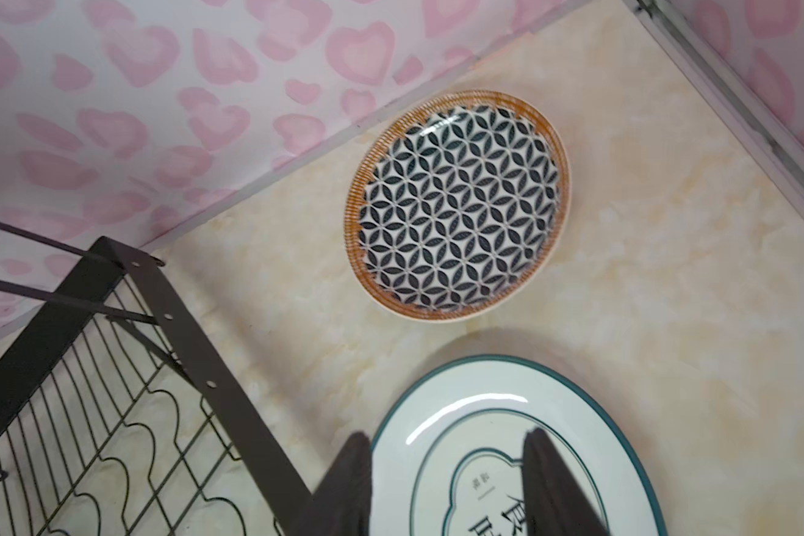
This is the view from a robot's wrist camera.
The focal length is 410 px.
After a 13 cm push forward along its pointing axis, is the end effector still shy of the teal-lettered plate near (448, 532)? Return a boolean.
false
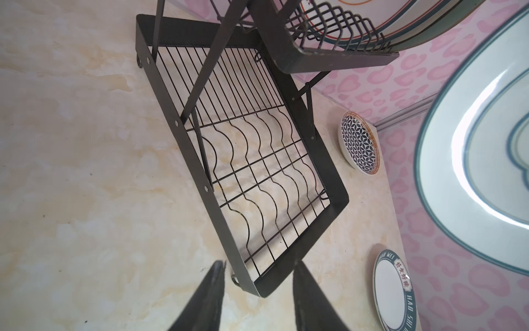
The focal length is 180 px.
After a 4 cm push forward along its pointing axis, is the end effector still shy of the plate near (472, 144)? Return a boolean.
true
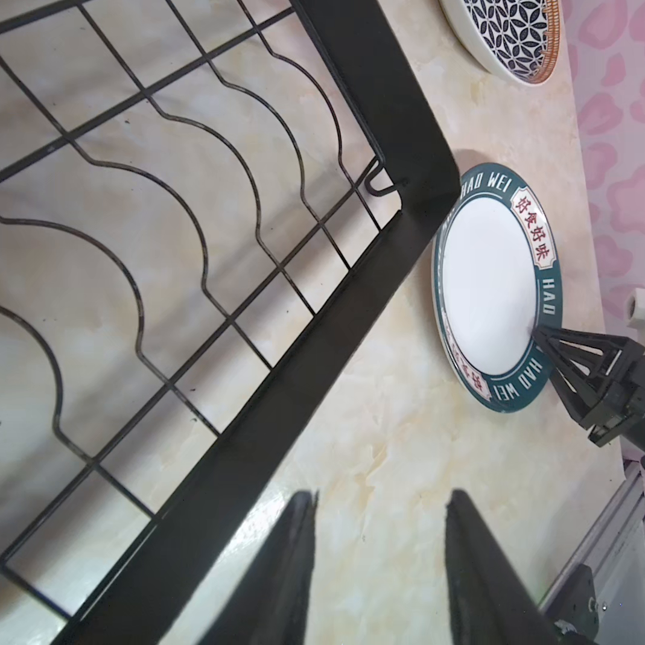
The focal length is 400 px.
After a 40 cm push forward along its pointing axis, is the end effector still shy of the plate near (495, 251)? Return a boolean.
false
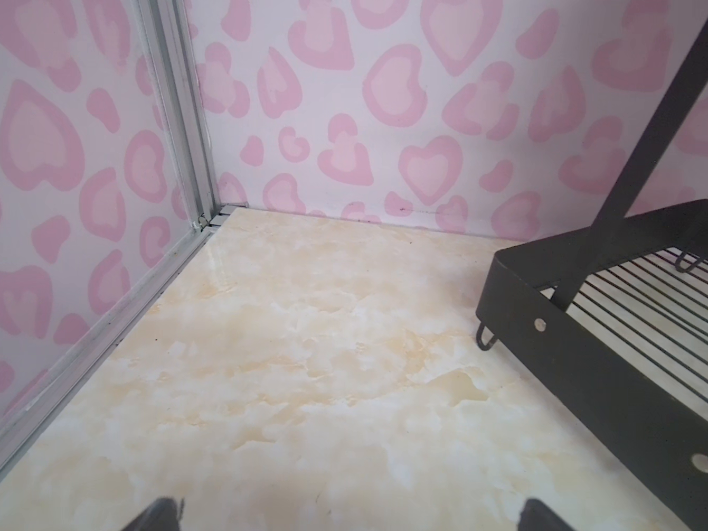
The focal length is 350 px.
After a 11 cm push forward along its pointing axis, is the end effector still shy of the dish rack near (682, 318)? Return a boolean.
true
